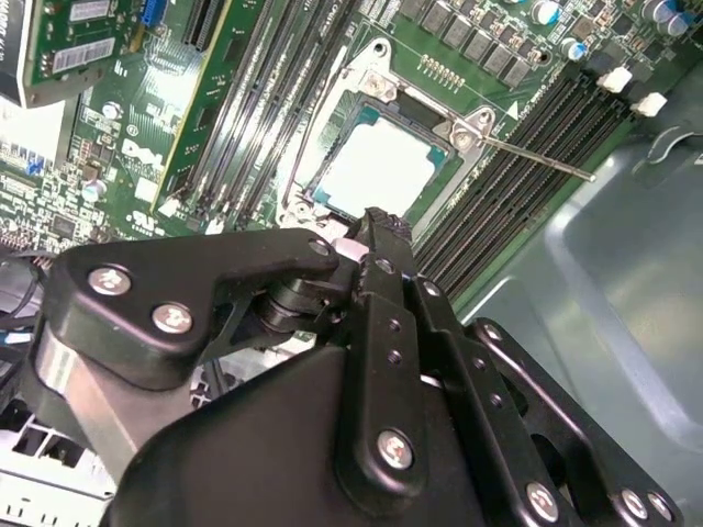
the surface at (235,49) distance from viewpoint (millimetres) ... 170
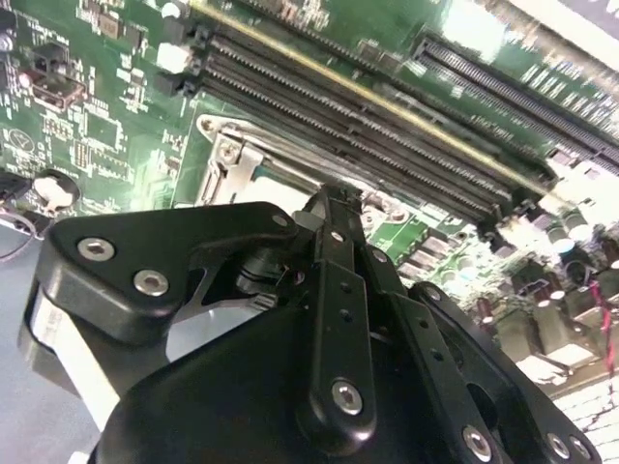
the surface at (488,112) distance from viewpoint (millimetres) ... 140
